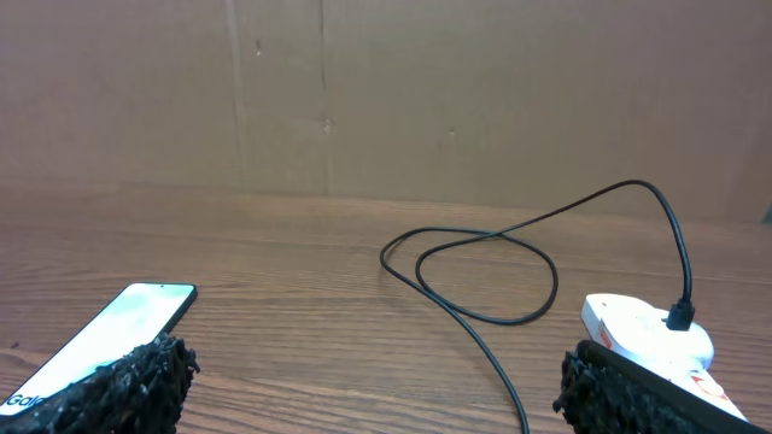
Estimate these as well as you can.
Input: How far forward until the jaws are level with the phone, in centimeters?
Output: 22
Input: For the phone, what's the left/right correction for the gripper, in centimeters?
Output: left: 23
